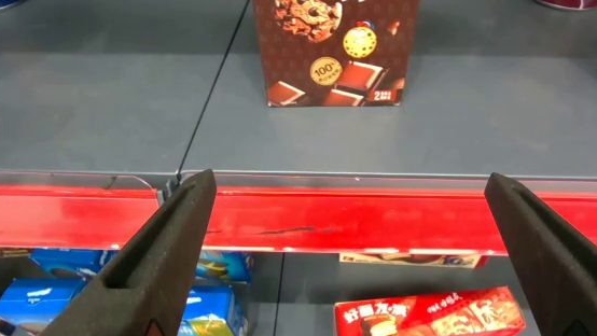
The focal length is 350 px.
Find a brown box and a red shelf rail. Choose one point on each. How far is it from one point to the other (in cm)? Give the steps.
Brown box: at (335, 49), depth ~ 21.5 cm
Red shelf rail: at (330, 205), depth ~ 20.9 cm
Offset across the image ~ 9.6 cm
Depth offset = 21.5 - 20.9 = 0.6 cm
Total distance = sqrt(offset across the image**2 + depth offset**2) = sqrt(9.6**2 + 0.6**2) = 9.6 cm
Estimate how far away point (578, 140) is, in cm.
22.3
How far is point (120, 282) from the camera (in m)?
0.076
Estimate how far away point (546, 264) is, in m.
0.090
